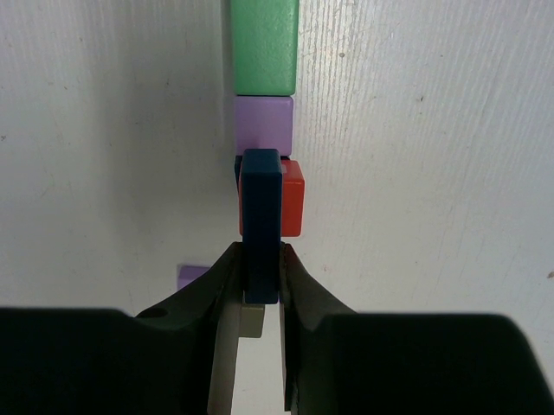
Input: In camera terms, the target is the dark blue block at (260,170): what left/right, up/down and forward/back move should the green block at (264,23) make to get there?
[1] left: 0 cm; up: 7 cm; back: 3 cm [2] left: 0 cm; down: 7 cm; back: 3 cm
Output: [2] left: 0 cm; down: 7 cm; back: 3 cm
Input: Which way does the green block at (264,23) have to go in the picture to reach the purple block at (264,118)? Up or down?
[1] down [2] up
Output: [1] down
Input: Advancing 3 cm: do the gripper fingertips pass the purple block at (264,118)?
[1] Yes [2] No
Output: [2] No
